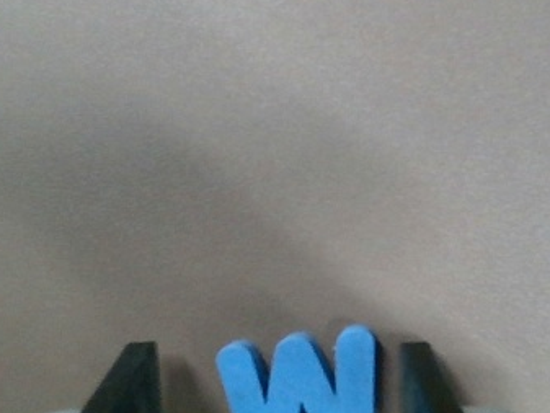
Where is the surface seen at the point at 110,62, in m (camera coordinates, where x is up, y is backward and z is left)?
(0.040, -0.176, 0.046)

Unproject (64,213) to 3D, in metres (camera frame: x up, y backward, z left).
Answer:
(-0.001, -0.178, 0.057)

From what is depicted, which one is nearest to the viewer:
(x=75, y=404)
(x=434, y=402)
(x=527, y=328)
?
(x=434, y=402)

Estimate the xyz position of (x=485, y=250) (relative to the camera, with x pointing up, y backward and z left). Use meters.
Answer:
(-0.011, -0.154, -0.052)

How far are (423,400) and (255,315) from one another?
52 millimetres

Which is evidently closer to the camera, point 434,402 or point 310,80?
point 434,402

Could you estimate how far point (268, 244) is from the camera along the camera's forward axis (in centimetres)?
16.6

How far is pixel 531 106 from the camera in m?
0.152

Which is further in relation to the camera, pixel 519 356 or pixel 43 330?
pixel 43 330

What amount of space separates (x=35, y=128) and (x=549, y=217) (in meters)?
0.139

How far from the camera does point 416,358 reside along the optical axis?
0.146m

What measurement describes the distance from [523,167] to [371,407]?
0.224 feet

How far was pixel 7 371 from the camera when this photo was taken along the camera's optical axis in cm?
18.0

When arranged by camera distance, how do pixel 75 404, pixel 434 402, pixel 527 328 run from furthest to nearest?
pixel 75 404, pixel 527 328, pixel 434 402

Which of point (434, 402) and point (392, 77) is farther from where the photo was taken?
point (392, 77)

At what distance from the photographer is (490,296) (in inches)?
6.06

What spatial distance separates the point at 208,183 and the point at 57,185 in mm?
43

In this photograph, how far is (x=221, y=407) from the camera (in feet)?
0.548

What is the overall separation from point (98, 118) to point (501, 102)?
0.108m

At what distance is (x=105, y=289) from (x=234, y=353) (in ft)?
0.136

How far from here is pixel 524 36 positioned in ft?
0.502

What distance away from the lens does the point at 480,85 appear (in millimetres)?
155

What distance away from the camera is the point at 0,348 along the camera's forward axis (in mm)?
180
